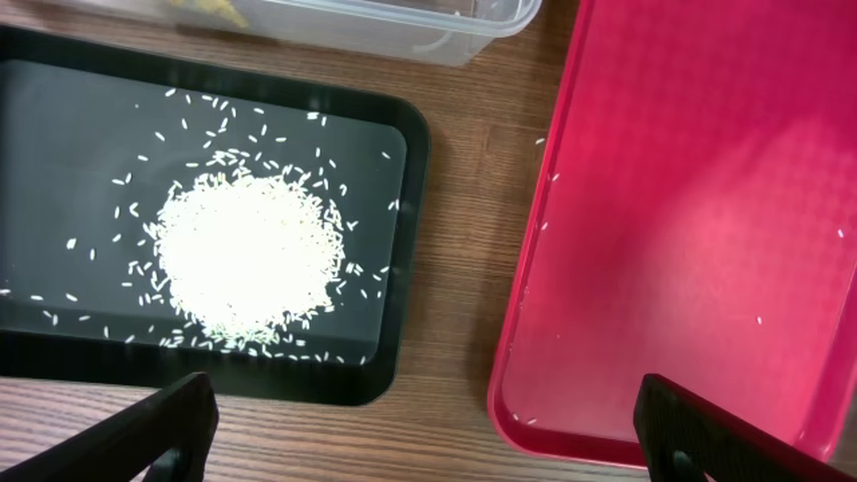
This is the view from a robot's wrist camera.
Prompt: How far is the red tray near (x=688, y=253) laterally from where the fingertips are?
Response: 19.7 cm right

Prompt: Which direction and how far sideways to align the fingertips with the black tray near (x=60, y=352)?
Response: 23.0 cm left

Prompt: How far is the black tray near (x=60, y=352) in front of your fingers, counting only the gripper's forward direction?
Response: 14.0 cm

